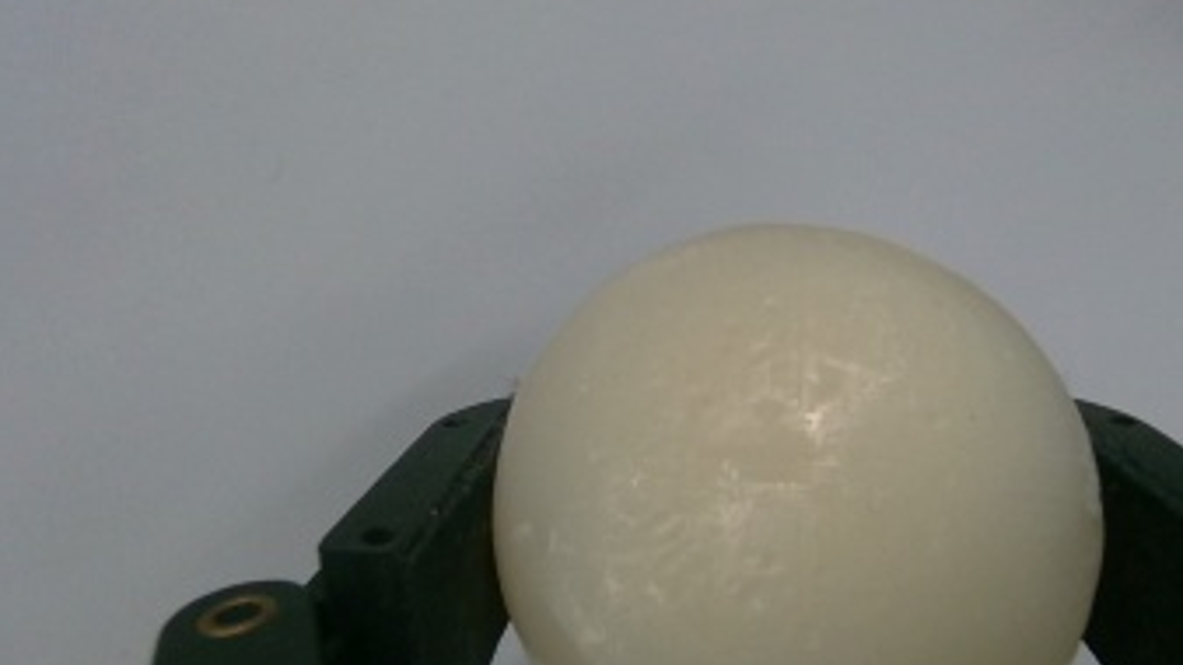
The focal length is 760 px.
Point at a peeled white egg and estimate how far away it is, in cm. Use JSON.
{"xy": [799, 509], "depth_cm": 6.4}
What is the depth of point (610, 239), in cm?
18.4
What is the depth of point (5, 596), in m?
0.14
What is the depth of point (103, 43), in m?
0.21
